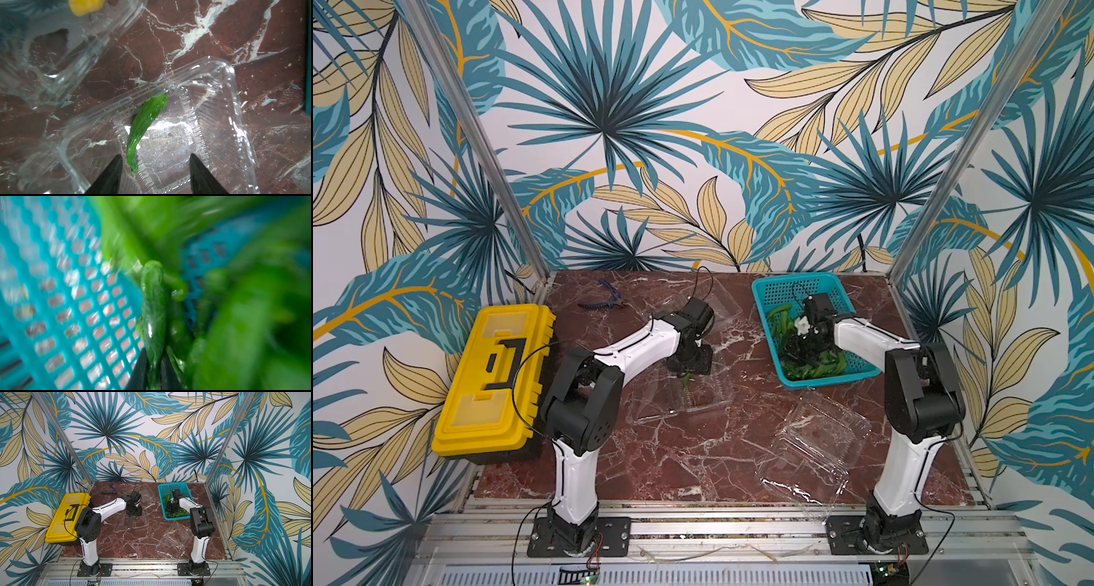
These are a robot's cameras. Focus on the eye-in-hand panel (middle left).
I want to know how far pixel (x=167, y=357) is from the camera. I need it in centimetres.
8.0 centimetres

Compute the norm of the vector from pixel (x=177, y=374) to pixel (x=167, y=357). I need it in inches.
1.1 inches

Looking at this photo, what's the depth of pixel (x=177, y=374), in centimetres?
9.3 centimetres

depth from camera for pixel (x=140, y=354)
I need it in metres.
0.085 metres

